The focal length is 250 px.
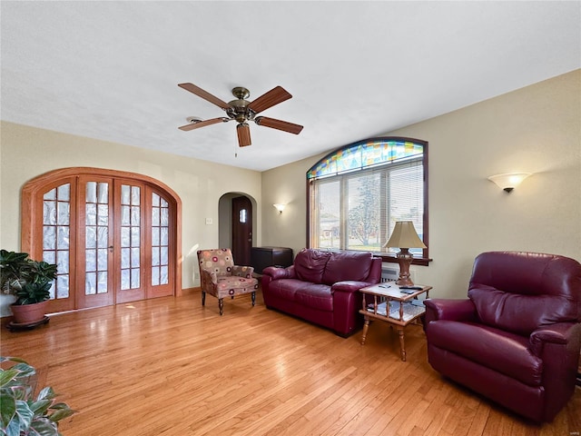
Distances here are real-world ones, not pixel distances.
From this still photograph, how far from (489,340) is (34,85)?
180 inches

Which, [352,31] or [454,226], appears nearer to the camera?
[352,31]

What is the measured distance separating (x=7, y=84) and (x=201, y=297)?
136 inches

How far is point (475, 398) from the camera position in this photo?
1845mm

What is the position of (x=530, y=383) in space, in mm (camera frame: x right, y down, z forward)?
(1511, 1043, 1542)

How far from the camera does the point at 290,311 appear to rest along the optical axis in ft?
11.4

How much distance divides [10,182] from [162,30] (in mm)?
3326

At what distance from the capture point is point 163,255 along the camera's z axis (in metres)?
4.68

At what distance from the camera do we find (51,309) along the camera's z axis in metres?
3.62

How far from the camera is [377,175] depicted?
3760 millimetres

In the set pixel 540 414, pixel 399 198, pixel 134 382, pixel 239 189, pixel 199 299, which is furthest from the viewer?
pixel 239 189

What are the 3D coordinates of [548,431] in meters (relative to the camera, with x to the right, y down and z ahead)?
(1.63, 1.35, 1.54)

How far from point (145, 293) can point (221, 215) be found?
3.38 meters

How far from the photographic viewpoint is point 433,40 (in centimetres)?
187

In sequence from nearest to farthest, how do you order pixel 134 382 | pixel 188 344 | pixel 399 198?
pixel 134 382
pixel 188 344
pixel 399 198

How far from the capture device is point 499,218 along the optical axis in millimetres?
2617

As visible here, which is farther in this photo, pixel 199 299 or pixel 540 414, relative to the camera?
pixel 199 299

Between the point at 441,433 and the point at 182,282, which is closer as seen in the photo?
the point at 441,433

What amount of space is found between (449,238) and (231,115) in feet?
9.47

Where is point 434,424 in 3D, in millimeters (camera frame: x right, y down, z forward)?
(936, 1343, 1594)

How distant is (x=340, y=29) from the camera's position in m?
1.76

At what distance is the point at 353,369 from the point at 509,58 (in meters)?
3.01

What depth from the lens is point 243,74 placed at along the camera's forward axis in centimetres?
223
